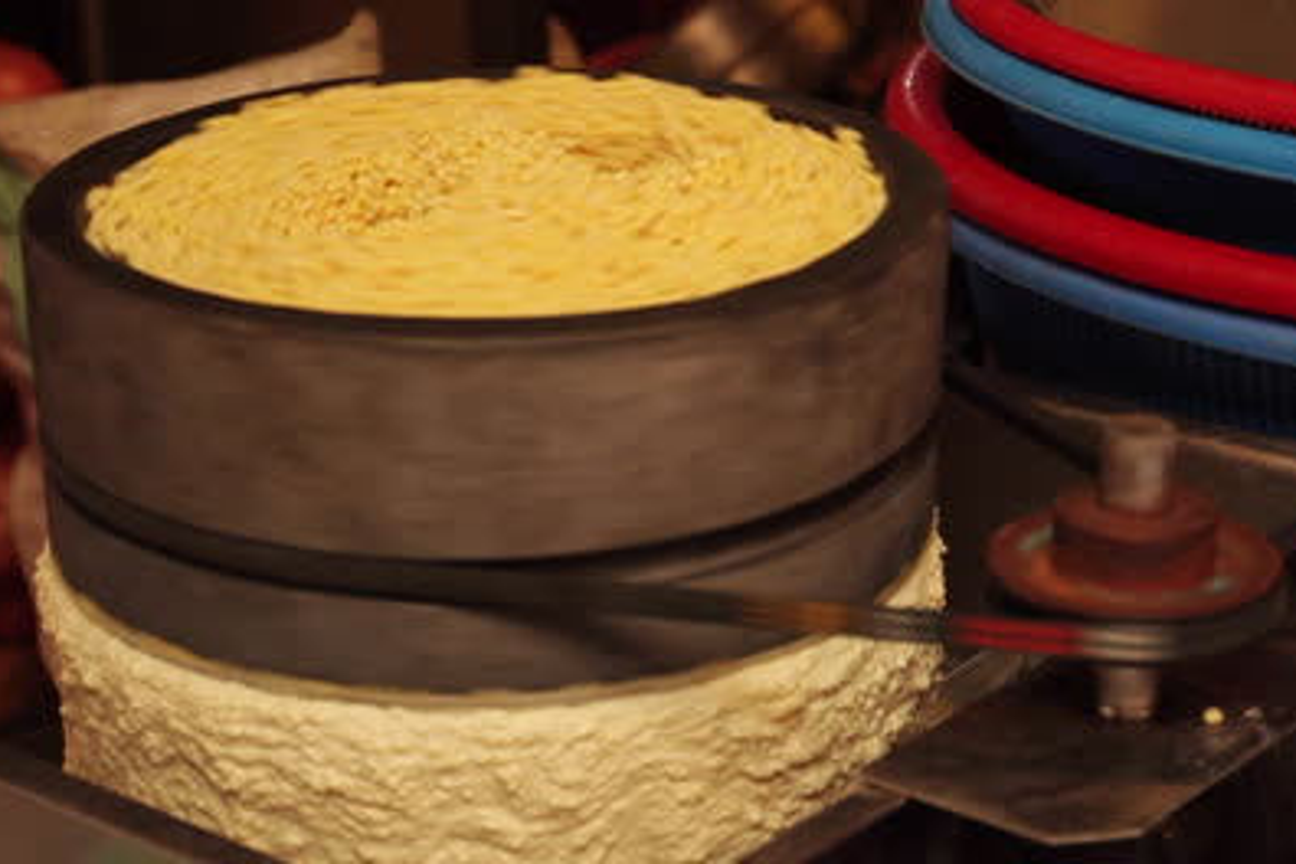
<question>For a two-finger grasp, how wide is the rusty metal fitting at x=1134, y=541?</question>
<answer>About 12 cm across.</answer>
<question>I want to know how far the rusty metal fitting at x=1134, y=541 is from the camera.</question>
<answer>The camera is 168 cm from the rusty metal fitting at x=1134, y=541.</answer>
